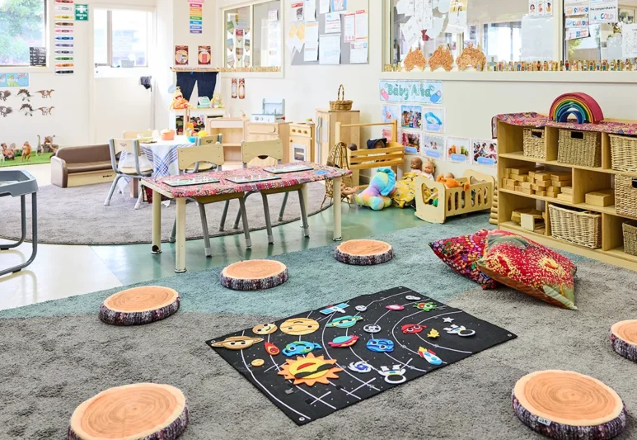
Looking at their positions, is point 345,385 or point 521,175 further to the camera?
point 521,175

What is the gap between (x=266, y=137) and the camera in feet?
27.4

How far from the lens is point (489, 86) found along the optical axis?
5817 millimetres

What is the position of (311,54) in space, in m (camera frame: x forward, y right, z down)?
(8.21, -0.09, -2.12)

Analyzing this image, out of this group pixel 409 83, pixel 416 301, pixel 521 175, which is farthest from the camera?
pixel 409 83

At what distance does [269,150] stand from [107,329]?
8.00 ft

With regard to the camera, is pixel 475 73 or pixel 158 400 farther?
pixel 475 73

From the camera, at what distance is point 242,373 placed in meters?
2.83

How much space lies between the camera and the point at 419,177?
5930 millimetres

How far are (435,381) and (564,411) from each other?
0.57m

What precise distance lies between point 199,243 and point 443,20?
3.24m

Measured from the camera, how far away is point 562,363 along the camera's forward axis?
2851 millimetres

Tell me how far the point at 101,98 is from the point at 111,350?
849 centimetres

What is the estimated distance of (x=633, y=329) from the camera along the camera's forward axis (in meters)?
3.01

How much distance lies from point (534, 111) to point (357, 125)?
2.14m

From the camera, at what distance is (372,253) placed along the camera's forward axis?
4.41 m

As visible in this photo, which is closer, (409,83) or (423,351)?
(423,351)

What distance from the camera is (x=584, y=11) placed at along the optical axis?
16.0 feet

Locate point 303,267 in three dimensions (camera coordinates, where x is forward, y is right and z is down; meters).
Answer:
(4.39, -0.10, 0.32)

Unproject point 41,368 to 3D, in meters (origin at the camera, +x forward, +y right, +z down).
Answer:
(2.94, -1.22, 0.65)

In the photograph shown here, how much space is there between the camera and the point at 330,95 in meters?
7.97

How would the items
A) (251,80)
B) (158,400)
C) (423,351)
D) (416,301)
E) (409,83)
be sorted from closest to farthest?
(158,400)
(423,351)
(416,301)
(409,83)
(251,80)

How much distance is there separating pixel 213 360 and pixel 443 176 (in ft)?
12.7
